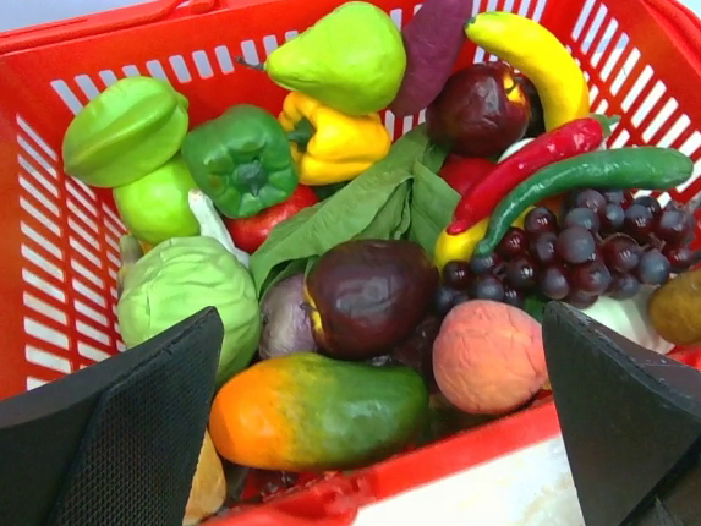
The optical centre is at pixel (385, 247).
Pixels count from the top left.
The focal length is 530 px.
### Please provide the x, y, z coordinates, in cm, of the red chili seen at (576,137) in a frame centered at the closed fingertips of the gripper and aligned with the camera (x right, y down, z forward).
(13.0, -9.4, 21.0)

